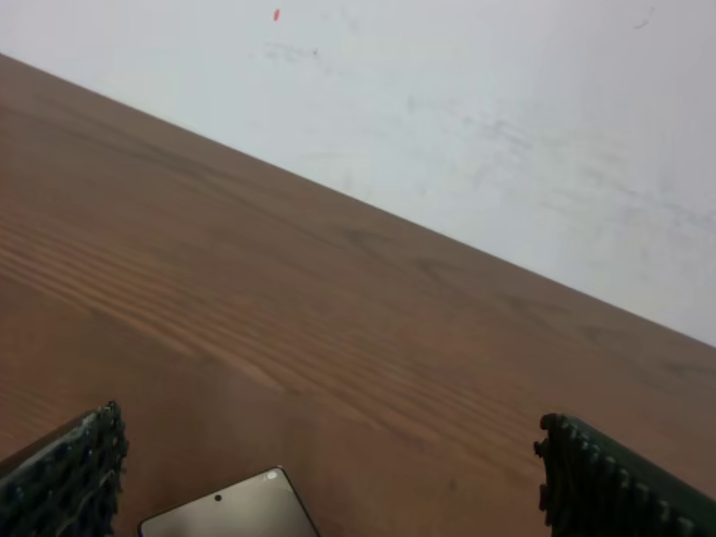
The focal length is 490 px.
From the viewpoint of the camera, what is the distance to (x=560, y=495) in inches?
3.58

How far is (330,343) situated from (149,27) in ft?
1.451

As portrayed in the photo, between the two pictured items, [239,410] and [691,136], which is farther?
[691,136]

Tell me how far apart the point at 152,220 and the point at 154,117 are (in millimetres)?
244

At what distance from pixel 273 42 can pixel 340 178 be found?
17.3cm

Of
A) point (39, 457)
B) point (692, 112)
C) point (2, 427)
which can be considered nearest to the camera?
point (39, 457)

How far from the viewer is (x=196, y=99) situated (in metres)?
0.586

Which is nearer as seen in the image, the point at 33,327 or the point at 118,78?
the point at 33,327

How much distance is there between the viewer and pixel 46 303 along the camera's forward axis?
0.303 meters

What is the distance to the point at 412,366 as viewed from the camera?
38.9cm

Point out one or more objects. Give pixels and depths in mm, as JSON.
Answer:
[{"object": "white wall", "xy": [461, 105], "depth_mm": 554}]

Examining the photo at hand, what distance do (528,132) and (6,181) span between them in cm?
52.0

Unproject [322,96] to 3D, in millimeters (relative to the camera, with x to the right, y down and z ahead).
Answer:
(-41, -202, 568)

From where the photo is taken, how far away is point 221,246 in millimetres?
426

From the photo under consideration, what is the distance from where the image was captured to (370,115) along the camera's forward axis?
0.571 m

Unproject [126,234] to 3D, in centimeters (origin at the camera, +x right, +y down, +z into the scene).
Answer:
(-18.9, -2.7, 39.0)

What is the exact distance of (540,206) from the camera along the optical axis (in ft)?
1.961

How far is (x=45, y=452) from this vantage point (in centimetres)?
7.4
